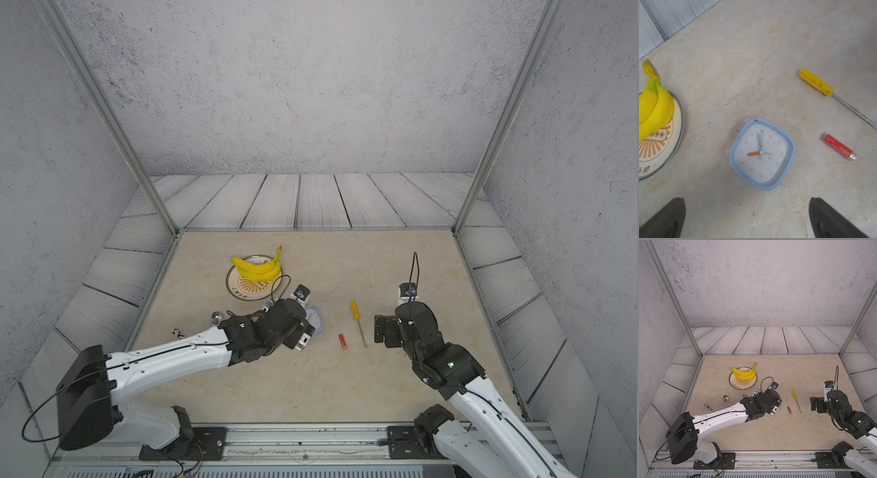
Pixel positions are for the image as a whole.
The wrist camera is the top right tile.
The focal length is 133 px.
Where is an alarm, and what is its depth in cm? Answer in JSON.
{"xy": [762, 155], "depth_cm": 20.9}
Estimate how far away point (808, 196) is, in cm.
20.2
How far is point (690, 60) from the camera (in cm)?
34.3
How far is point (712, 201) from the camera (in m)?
0.23
